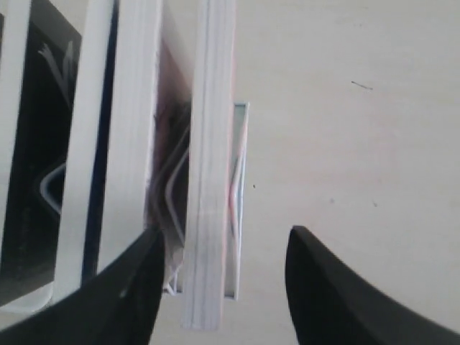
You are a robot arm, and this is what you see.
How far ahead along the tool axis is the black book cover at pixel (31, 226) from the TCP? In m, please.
0.052m
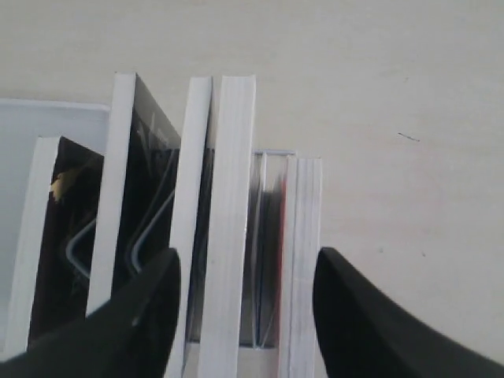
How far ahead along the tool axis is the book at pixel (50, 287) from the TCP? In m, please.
0.064m
